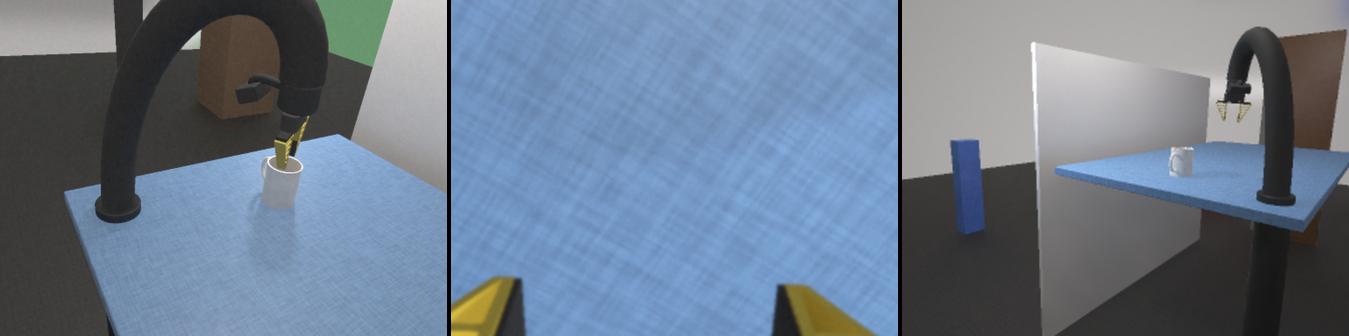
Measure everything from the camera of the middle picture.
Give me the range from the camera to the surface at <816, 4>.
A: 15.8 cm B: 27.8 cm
B
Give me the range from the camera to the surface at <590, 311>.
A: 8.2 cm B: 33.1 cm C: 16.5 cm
B
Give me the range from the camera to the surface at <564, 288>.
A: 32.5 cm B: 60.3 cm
A
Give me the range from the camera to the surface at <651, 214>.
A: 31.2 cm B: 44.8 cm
A
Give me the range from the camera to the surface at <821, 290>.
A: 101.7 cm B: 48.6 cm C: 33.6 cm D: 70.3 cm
C
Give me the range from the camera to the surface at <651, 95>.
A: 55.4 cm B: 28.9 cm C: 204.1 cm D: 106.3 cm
B
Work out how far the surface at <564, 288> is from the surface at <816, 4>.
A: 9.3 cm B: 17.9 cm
B
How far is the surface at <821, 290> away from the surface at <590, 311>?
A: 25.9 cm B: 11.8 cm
B
